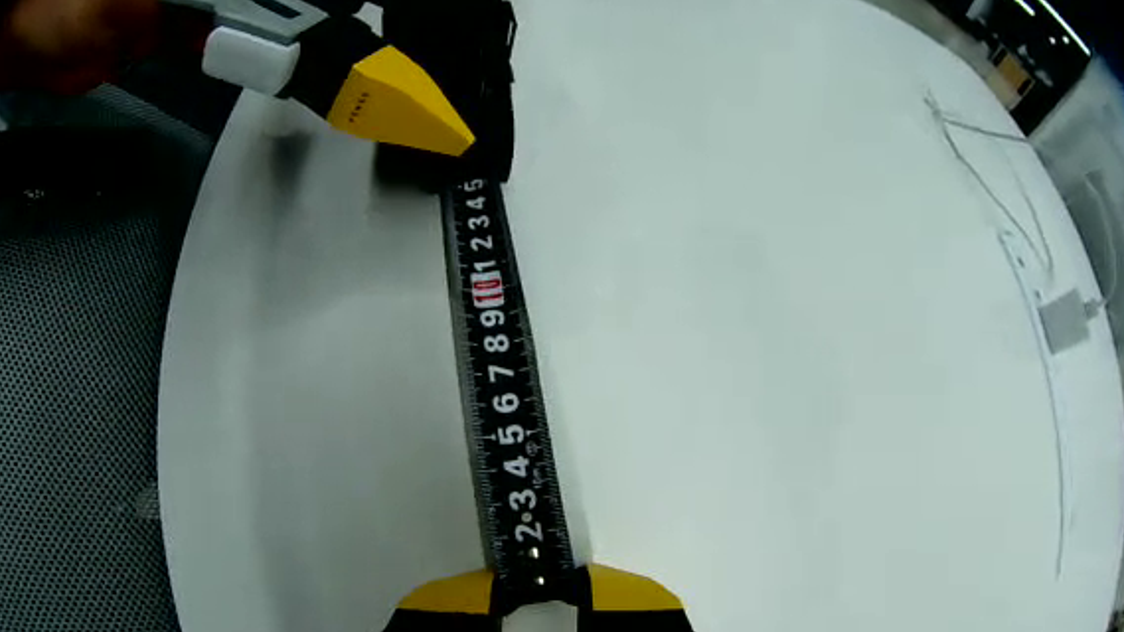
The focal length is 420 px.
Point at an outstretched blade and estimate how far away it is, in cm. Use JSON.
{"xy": [500, 380], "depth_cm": 12.1}
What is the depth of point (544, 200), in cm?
16.0
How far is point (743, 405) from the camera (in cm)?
13.6
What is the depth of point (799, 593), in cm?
11.5
